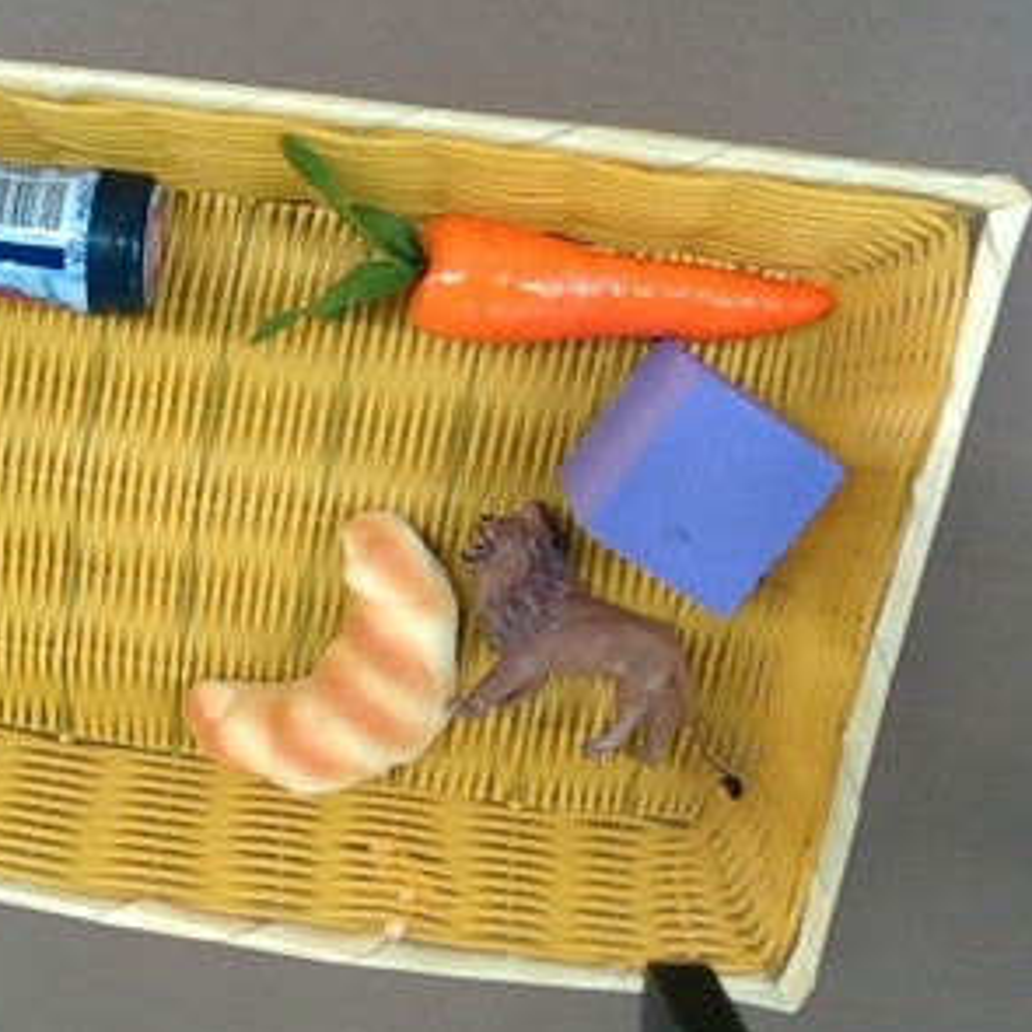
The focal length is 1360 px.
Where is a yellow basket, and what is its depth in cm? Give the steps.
Position in the image: (26, 519)
Edges: (290, 948), (386, 107)
Size in pixels = √((386 − 290)² + (948 − 107)²) = 846 px
Physical size ≈ 28.6 cm
Depth = focal length × physical size / size in pixels = 1360 × 28.6 / 846 = 46.0 cm
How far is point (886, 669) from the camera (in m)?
0.43
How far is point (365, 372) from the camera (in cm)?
48.4
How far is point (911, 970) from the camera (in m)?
0.54
